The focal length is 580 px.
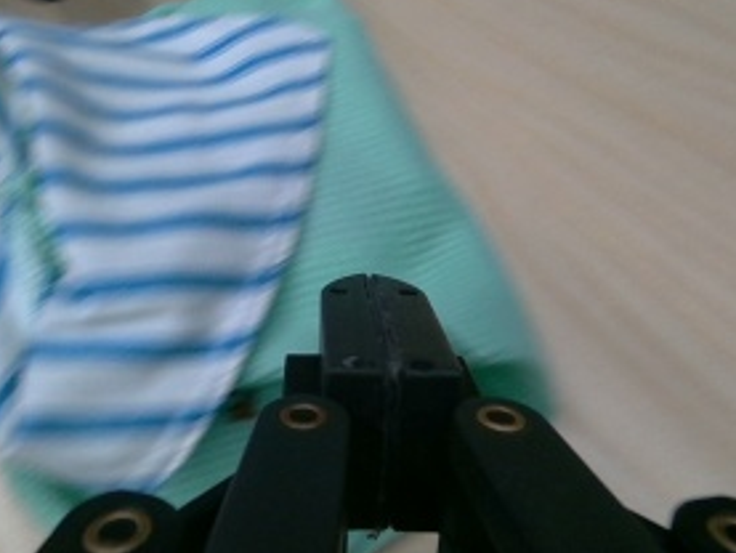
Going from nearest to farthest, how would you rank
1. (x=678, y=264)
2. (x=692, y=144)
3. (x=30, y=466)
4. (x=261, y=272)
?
1. (x=30, y=466)
2. (x=261, y=272)
3. (x=678, y=264)
4. (x=692, y=144)

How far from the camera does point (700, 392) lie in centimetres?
14.8

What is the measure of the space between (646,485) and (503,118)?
111mm

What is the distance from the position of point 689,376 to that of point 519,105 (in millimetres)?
94

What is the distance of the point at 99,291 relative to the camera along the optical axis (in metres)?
0.12

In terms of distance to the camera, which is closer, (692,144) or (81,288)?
(81,288)

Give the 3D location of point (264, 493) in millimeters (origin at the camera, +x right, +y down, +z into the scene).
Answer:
(-10, 21, 56)

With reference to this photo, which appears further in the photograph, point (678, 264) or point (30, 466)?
point (678, 264)

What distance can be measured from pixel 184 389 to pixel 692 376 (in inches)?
4.79

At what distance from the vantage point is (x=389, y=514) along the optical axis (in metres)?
0.08

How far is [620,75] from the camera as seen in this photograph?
7.80 inches

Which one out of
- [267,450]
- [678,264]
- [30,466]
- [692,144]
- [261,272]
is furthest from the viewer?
[692,144]

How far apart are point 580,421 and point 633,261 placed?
0.161 ft

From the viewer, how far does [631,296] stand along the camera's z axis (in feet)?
0.52

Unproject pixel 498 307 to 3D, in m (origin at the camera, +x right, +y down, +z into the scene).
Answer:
(0.032, 0.008, 0.150)

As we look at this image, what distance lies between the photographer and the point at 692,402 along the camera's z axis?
147 mm

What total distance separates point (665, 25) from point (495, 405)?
0.19m

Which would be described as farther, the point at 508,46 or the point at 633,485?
the point at 508,46

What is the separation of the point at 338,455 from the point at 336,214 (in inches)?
3.95

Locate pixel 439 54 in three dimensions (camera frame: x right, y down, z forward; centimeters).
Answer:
(2.4, -7.5, 19.9)

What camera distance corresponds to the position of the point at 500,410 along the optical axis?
0.07 m

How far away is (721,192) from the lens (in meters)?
0.18

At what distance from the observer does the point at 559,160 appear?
18.0 cm
